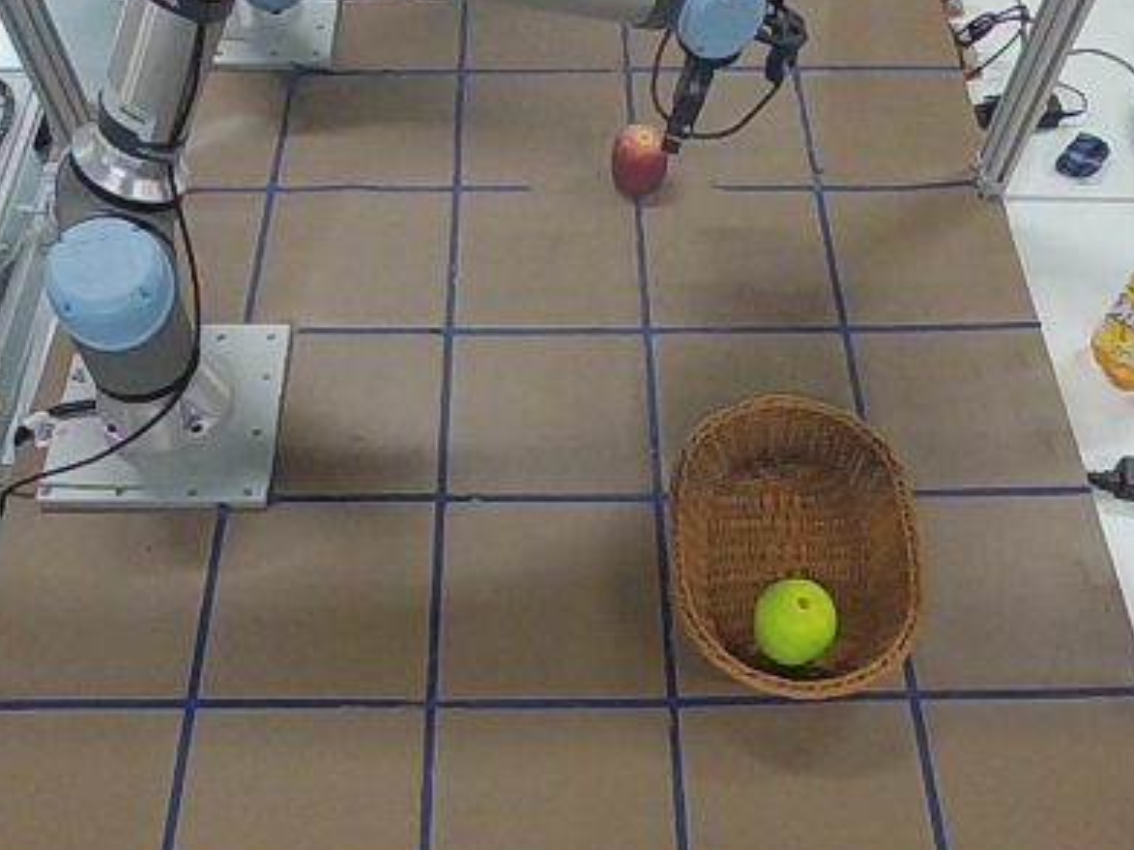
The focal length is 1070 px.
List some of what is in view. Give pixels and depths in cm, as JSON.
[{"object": "black computer mouse", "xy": [1086, 155], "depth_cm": 152.9}]
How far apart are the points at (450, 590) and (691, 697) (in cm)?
27.3
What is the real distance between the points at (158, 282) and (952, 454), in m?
0.86
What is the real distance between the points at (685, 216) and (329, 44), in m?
0.60
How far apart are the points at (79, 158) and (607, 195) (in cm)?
65.1
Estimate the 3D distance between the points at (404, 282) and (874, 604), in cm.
69.1
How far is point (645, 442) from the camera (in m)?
1.22
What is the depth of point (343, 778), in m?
1.02
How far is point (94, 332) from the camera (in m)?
1.03
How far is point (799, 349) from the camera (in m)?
1.28
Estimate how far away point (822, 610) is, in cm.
101.4
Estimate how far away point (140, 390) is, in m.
1.11
